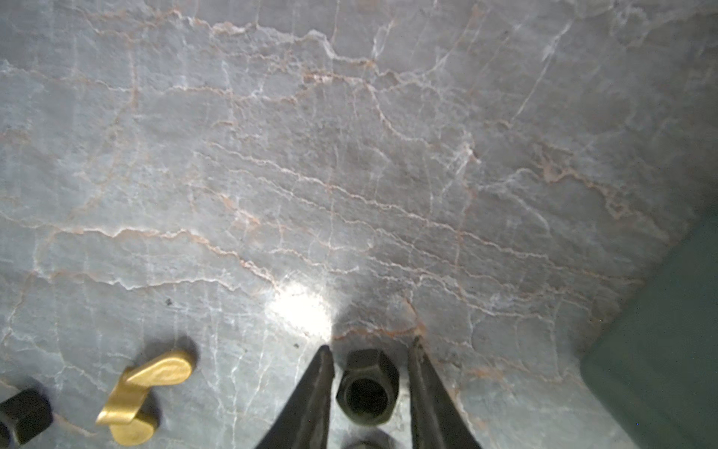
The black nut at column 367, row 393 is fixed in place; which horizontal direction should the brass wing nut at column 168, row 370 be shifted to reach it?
right

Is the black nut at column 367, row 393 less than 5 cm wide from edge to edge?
Yes.

